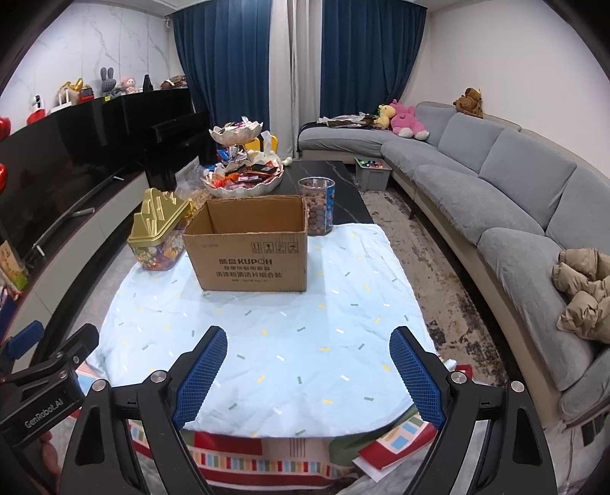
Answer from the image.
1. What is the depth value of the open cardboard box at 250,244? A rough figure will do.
40 cm
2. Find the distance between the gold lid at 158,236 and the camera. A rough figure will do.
48 cm
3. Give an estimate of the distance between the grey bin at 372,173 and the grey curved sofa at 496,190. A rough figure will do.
100 cm
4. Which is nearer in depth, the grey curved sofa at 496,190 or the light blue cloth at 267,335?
the light blue cloth
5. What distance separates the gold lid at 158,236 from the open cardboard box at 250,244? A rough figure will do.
27 cm
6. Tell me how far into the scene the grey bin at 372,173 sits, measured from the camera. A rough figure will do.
177 cm
